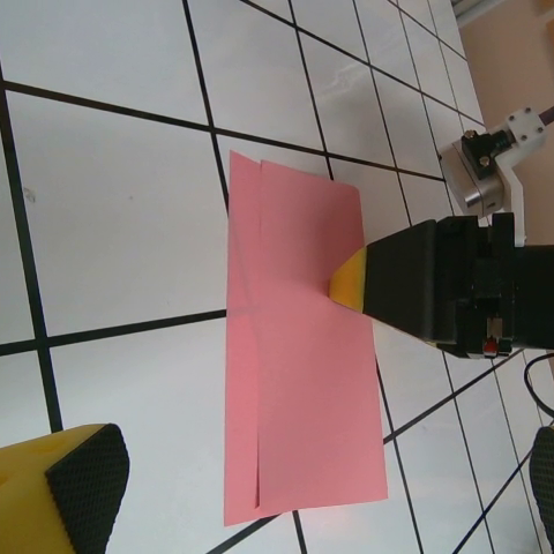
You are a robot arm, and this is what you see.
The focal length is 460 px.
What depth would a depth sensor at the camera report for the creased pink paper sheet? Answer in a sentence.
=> I'd estimate 24.7 centimetres.
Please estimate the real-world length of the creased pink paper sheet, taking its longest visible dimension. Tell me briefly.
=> Somewhere around 19.9 centimetres.
